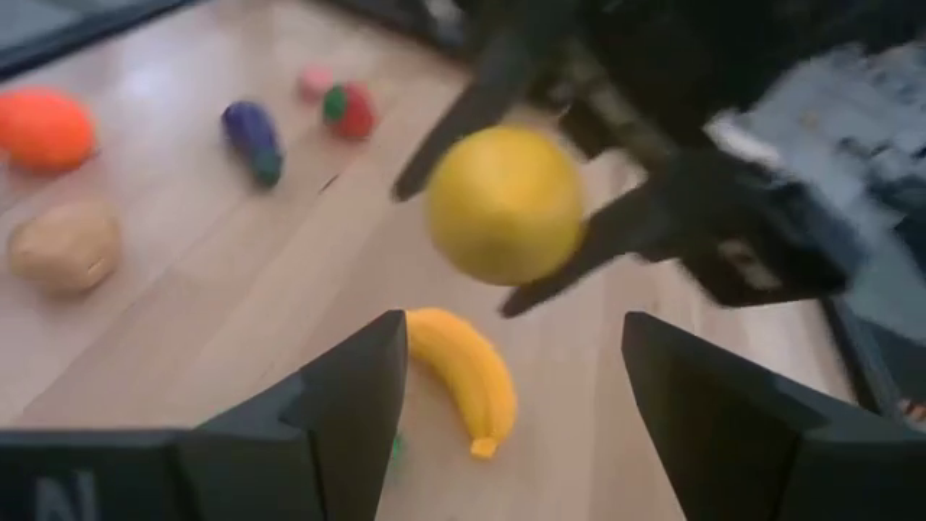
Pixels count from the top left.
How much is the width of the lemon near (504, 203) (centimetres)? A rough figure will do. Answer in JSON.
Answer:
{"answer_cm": 4}
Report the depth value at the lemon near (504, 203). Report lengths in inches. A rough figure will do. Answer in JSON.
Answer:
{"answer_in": 4}
